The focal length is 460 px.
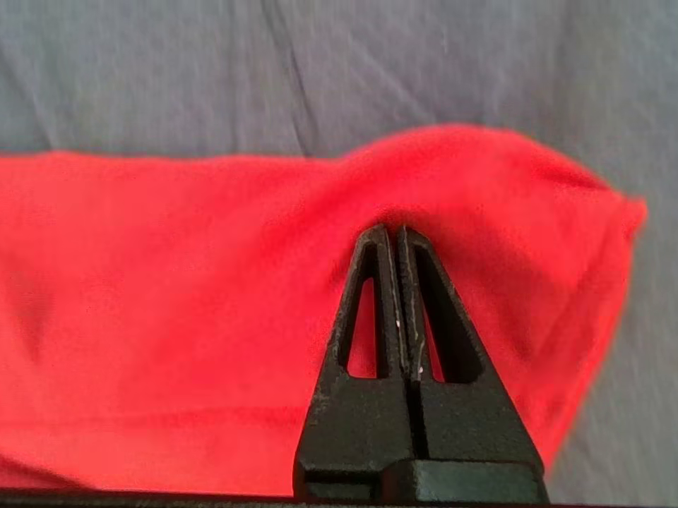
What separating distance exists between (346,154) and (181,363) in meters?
0.09

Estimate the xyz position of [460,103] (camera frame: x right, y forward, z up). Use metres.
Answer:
(0.039, 0.145, 0.049)

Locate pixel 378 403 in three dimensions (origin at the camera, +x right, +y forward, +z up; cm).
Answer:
(0.7, 7.8, -2.6)

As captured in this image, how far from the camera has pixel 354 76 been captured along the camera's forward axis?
15.4cm

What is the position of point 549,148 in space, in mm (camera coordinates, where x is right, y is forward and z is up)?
(65, 139, 33)

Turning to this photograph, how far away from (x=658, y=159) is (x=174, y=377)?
6.45 inches

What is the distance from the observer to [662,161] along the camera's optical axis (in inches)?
5.16

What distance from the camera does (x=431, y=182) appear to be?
0.12 m

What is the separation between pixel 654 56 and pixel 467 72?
53 millimetres

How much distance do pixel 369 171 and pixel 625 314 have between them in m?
0.09

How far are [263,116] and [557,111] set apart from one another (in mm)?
97

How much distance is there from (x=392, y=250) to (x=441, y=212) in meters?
0.02

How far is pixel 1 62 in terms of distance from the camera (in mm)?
178

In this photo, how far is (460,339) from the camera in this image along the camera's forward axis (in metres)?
0.09

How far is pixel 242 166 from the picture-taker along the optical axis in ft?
0.47

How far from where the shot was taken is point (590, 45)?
0.13 meters

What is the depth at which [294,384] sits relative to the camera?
0.460 ft

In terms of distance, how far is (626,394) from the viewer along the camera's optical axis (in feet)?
0.45
